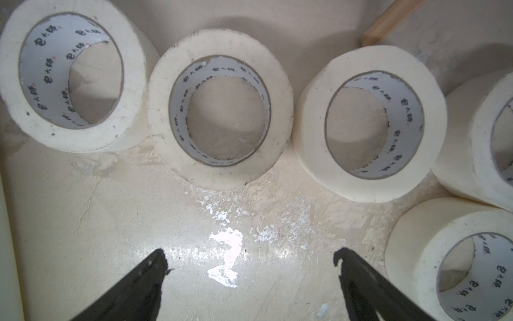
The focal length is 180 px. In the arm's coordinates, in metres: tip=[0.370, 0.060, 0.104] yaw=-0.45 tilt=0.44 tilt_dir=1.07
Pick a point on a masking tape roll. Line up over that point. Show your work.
Masking tape roll: at (222, 42)
Where the gripper would land: (252, 209)
Offset right in the image ≈ -0.025 m
Offset up in the image ≈ 0.131 m
Image right, in the arm's axes = (cos(yaw), sin(yaw)) = (cos(-0.45), sin(-0.45)) = (0.900, -0.435)
Image up, in the arm's axes = (-sin(yaw), cos(yaw)) = (0.435, 0.900)
Move = offset right × image right + offset up × image up = -0.025 × (0.900, -0.435) + 0.131 × (0.435, 0.900) = (0.034, 0.129) m
New position = tip + move = (0.370, 0.060) + (0.034, 0.129) = (0.404, 0.189) m
Length of the move = √(0.034² + 0.129²) = 0.133 m
Already lined up (within 0.02 m)? 0.133 ≥ 0.02, so no
